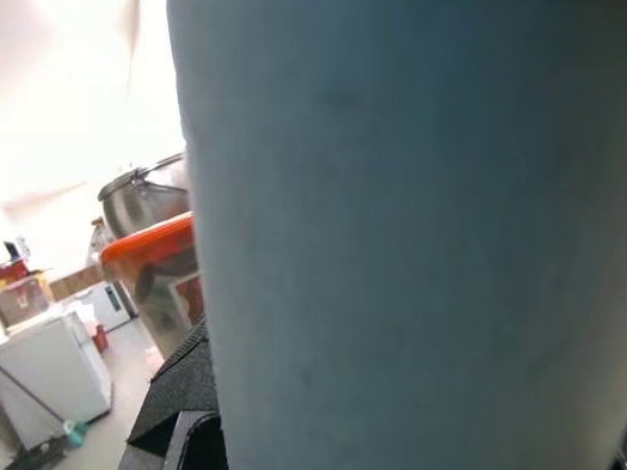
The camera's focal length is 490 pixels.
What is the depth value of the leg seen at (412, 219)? 4.6 cm
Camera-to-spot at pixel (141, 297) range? 70.3 cm
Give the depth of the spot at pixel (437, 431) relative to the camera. 5.4 cm
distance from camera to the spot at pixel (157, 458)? 6.5 cm
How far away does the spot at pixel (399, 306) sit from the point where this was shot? 4.9 cm
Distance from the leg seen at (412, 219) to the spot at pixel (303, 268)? 1.2 cm
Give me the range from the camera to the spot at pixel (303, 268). 5.0 cm
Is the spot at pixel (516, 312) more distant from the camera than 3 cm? Yes
